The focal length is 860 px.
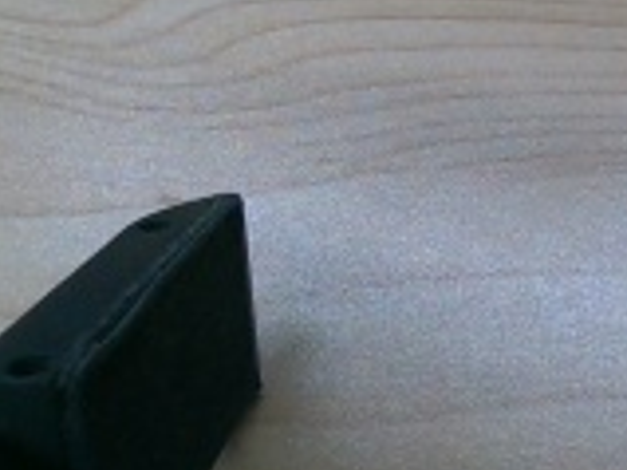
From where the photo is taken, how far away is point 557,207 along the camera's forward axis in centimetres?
10.7

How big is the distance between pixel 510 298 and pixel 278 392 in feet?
0.097

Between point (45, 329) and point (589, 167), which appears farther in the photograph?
point (589, 167)

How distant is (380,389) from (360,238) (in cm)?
2.0

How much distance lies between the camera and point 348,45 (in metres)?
0.125

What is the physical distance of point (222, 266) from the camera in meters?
0.084

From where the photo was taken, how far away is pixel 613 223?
10.5 centimetres

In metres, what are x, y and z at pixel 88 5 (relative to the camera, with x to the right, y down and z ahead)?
(-0.033, -0.035, 0.138)

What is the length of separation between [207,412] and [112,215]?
0.046 m

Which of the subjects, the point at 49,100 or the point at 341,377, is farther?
the point at 49,100

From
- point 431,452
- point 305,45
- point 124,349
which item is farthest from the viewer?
point 305,45

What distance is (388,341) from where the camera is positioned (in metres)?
0.105

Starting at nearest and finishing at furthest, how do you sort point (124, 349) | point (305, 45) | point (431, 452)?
point (124, 349) → point (431, 452) → point (305, 45)

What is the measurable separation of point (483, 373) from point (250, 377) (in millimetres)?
26

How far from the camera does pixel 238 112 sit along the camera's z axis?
0.124m

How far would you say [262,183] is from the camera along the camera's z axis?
4.65 inches

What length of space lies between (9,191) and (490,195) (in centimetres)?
6.4

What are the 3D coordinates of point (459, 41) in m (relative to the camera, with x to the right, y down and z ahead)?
(0.021, -0.028, 0.122)

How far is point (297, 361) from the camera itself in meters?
0.106

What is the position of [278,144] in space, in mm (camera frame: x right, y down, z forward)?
(-4, -12, 120)

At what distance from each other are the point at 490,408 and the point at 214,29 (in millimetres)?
69

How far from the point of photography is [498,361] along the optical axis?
0.101m

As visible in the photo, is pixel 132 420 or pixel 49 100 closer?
pixel 132 420
